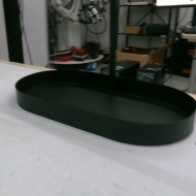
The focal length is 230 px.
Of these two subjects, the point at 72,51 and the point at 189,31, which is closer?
the point at 189,31

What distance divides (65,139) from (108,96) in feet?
0.518

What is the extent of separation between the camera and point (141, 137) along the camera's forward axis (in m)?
0.266

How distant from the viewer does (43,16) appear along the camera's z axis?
243.5cm

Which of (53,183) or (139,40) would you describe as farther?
(139,40)

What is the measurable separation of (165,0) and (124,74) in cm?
58.7

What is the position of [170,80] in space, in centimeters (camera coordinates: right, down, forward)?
(78.2, -18.7, 257.8)

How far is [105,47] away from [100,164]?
11.283 ft

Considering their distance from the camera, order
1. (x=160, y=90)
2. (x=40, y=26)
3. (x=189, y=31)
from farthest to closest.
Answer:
(x=40, y=26), (x=189, y=31), (x=160, y=90)

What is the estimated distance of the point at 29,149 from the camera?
25.3 cm

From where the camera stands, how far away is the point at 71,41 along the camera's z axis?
11.079 ft

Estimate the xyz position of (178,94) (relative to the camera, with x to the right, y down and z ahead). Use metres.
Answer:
(0.122, -0.006, 0.364)

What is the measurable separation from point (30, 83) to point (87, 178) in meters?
0.275

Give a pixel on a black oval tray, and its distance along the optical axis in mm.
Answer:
(107, 122), 273 mm

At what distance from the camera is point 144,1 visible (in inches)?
125.45

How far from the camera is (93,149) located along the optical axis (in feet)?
0.846

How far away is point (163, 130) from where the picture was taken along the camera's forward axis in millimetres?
262

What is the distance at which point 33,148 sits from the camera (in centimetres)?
25.6
